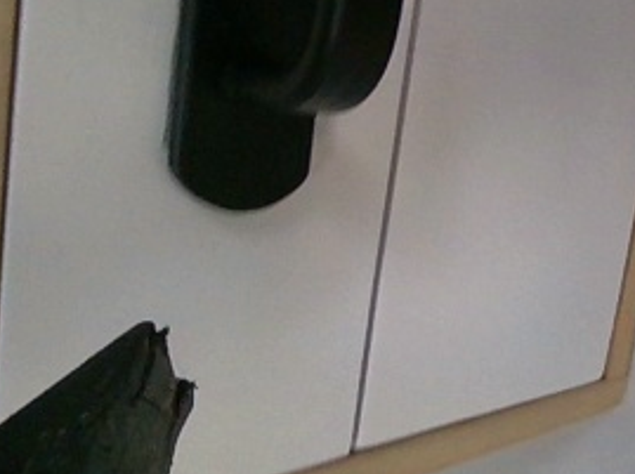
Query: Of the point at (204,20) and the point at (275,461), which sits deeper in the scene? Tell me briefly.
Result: The point at (275,461), it's more distant.
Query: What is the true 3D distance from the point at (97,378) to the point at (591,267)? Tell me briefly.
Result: Close to 205 millimetres.
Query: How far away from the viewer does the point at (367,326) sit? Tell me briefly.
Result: I'd estimate 218 millimetres.
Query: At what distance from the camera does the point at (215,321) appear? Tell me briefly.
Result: I'd estimate 192 millimetres.
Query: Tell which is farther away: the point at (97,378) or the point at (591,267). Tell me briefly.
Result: The point at (591,267), it's more distant.
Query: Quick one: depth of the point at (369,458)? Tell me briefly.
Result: About 233 millimetres.
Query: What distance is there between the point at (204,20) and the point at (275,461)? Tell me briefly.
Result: Looks like 100 millimetres.
